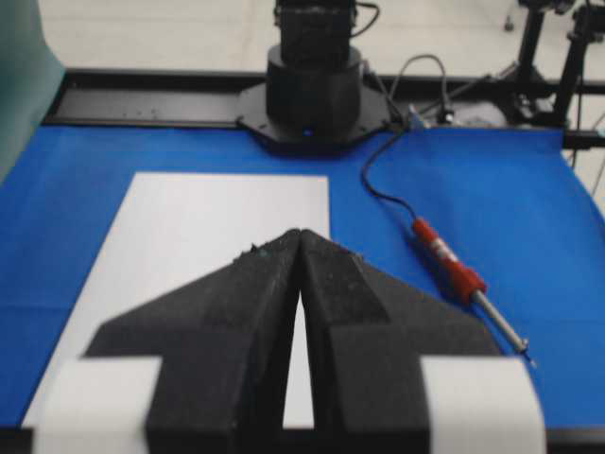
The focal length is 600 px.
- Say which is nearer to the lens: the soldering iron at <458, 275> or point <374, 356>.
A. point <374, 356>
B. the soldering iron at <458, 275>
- A
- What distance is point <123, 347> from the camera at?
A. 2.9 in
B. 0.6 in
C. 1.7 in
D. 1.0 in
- A
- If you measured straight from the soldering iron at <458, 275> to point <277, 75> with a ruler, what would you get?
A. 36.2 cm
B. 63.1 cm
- A
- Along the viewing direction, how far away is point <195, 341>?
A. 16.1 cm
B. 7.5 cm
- B
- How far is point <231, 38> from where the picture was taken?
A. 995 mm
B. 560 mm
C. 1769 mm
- C
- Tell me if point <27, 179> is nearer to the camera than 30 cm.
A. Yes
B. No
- B
